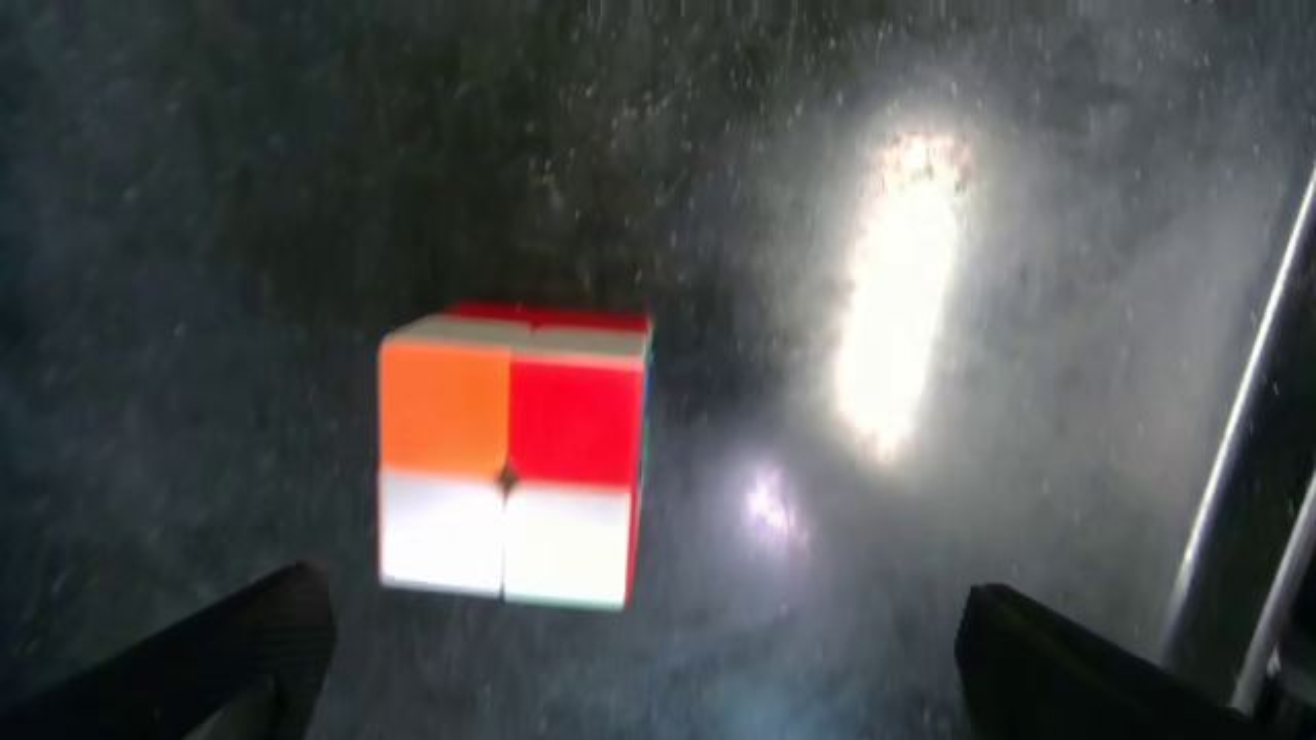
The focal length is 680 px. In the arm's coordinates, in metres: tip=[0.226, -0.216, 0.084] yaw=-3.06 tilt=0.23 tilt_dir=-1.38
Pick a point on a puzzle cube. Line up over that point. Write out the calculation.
Puzzle cube: at (508, 381)
Where the gripper would land: (667, 408)
Gap right in the image ≈ -0.029 m
Gap up in the image ≈ 0.020 m
Image right, in the arm's axes = (cos(yaw), sin(yaw)) = (cos(-3.06), sin(-3.06)) = (-0.997, -0.082)
Image up, in the arm's axes = (-sin(yaw), cos(yaw)) = (0.082, -0.997)
Move = gap right × image right + gap up × image up = -0.029 × (-0.997, -0.082) + 0.020 × (0.082, -0.997) = (0.031, -0.018) m
Goal = tip + move = (0.226, -0.216) + (0.031, -0.018) = (0.257, -0.234) m
Length of the move = √(0.031² + (-0.018)²) = 0.036 m
Lined up already (within 0.02 m)? 0.036 ≥ 0.02, so no
